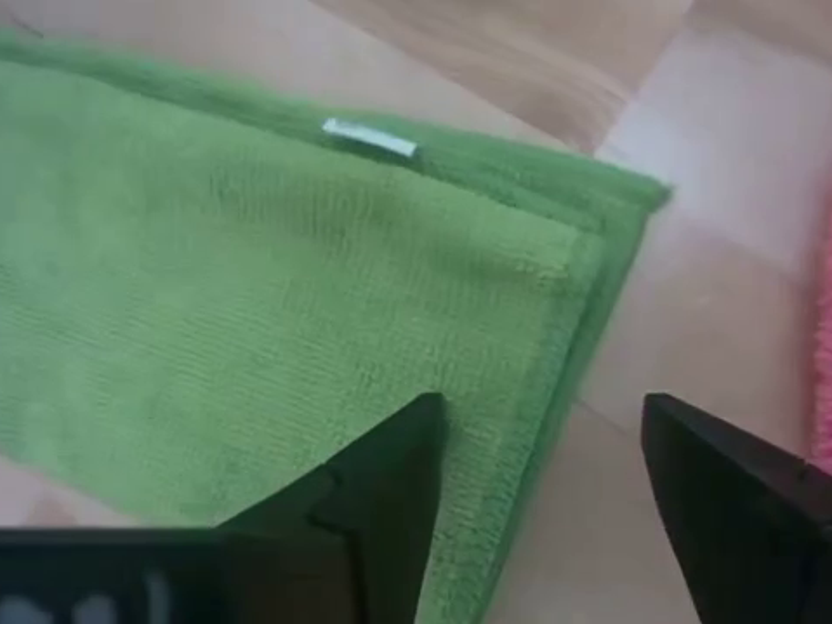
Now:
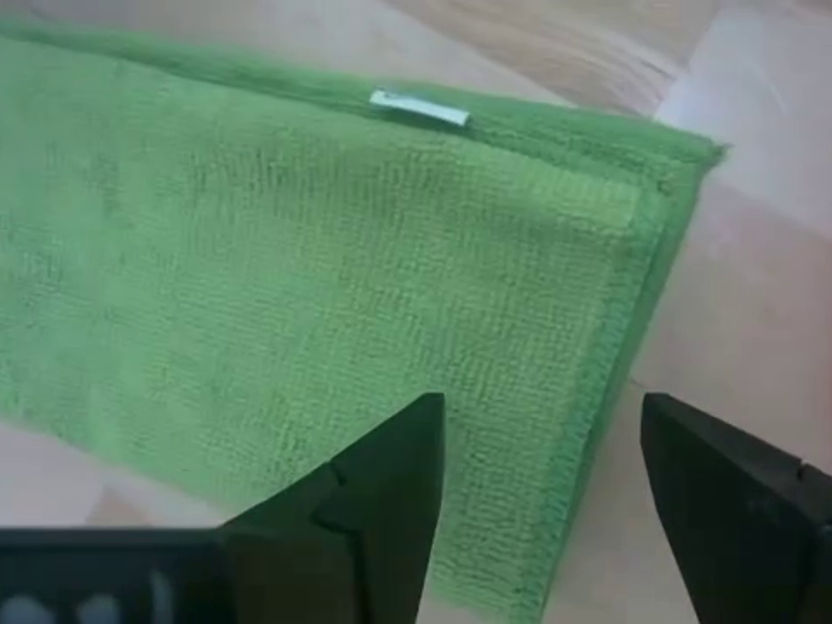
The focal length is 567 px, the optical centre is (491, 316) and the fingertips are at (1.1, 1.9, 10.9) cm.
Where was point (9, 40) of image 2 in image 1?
out of view
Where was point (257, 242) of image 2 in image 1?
[207, 264]
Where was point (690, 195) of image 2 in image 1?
[634, 236]
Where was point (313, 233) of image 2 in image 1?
[262, 258]
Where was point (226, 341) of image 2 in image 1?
[168, 359]
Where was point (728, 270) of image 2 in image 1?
[675, 293]
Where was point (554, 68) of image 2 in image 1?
[512, 90]
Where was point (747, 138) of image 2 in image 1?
[695, 164]
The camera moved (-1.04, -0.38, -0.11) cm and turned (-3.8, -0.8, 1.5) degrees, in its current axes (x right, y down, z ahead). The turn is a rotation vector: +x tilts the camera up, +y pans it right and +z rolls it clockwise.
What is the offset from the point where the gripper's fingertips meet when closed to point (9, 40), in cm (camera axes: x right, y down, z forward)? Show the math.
In image 1: out of view, so can't triangulate
Estimated depth: about 15.3 cm
Right of the camera: about -13.2 cm
Down from the camera: about -7.5 cm
Offset = (right, down, depth) - fingertips = (-13.2, -7.5, 15.3) - (1.1, 1.9, 10.9) = (-14.3, -9.4, 4.4) cm
Between the fingers? no
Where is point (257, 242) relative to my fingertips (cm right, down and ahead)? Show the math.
In image 1: (207, 264)
Lens distortion: small
Corrected for the turn = (207, 264) rotated by (3.8, 0.8, -1.5) degrees = (213, 234)
Shift in x = 213 - 257 = -44 px
Pixels from centre = 213 - 491 = -278 px
Depth = (focal length * move right - pixels from centre * move ahead) / shift = (567 * (-1.04) - (-278) * (-0.11)) / (-44) = (-589.68 - 30.58) / (-44) = -620.26 / (-44) = 14.1 cm
Right of the camera = (x - centre x) * depth / focal length = (257 - 491) * 14.1 / 567 = -5.8 cm
Down from the camera = (y - centre y) * depth / focal length = (242 - 316) * 14.1 / 567 = -1.8 cm
Offset = (right, down, depth) - fingertips = (-5.8, -1.8, 14.1) - (1.1, 1.9, 10.9) = (-6.9, -3.7, 3.2) cm
Between the fingers? no
